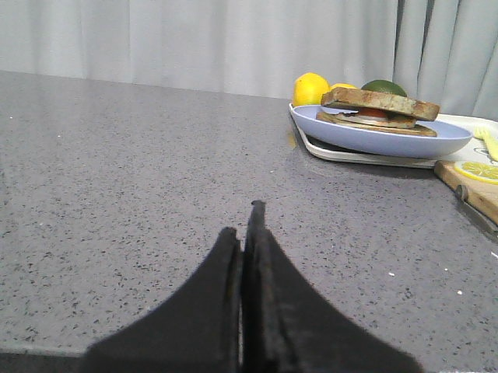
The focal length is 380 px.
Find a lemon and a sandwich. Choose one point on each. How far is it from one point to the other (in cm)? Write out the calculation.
Lemon: pixel (311, 88), depth: about 62.6 cm
Sandwich: pixel (379, 109), depth: about 48.3 cm
Difference in the image plane: about 8.3 cm
Depth difference = 62.6 - 48.3 = 14.3 cm
Total distance = sqrt(difference in the image plane^2 + depth difference^2) = sqrt(8.3^2 + 14.3^2) = 16.5 cm
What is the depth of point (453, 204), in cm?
38.1
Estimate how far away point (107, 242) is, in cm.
27.0
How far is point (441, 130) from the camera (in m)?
0.529
